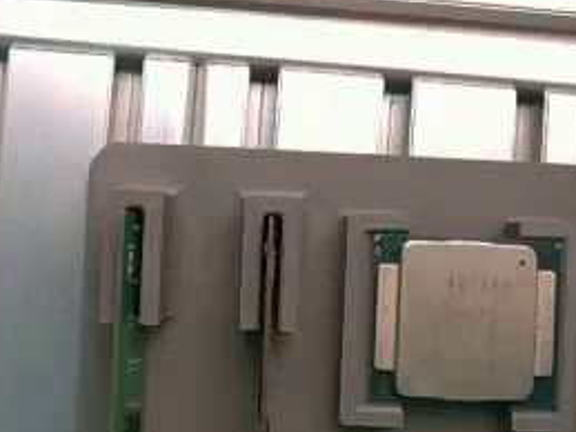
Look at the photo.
- Determine whether the square processor at (468, 321) is narrower than 4 inches. (Y/N)
= Y
